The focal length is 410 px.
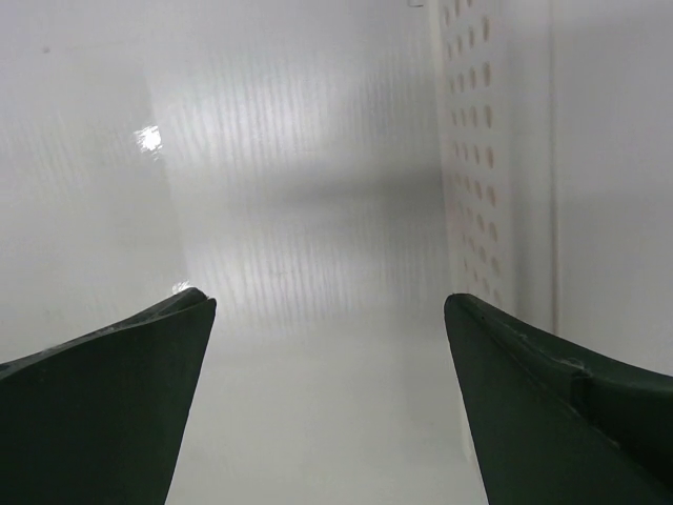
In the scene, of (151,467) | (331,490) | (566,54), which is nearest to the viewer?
(151,467)

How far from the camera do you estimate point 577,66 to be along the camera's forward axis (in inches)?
8.04

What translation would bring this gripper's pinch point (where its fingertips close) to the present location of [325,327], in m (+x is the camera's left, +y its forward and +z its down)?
(0.003, 0.101, 0.029)

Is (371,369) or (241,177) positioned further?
(371,369)

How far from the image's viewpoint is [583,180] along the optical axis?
0.220 metres

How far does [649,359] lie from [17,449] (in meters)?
0.306

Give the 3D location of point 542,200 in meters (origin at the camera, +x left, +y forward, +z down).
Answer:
(-0.113, 0.224, -0.027)

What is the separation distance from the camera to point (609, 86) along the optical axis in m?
0.206

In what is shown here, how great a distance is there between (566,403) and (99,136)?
0.242 m

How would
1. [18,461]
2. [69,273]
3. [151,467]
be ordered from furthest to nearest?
[69,273], [151,467], [18,461]

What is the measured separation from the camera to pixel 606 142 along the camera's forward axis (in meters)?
0.214

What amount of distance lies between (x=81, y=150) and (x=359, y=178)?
0.153 meters

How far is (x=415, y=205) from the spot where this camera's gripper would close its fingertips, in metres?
0.101

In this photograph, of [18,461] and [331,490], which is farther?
[331,490]

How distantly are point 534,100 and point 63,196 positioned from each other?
262 mm

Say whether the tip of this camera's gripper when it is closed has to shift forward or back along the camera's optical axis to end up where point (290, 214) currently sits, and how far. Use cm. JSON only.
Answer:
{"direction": "forward", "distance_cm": 8.2}

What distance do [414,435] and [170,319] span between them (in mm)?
213

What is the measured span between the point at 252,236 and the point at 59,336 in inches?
5.69

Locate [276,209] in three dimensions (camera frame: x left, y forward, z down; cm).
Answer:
(3.2, 23.1, -2.2)

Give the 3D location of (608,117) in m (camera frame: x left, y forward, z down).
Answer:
(-0.141, 0.210, -0.068)

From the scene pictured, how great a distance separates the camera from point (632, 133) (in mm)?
212

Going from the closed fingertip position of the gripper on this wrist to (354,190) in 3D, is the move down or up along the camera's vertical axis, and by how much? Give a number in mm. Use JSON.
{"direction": "up", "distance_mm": 50}

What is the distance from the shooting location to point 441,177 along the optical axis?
0.222m

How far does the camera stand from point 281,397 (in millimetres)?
266

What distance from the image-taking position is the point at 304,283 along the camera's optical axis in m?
0.243

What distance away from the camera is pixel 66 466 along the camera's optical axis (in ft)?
0.228

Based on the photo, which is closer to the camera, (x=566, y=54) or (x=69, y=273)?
(x=566, y=54)
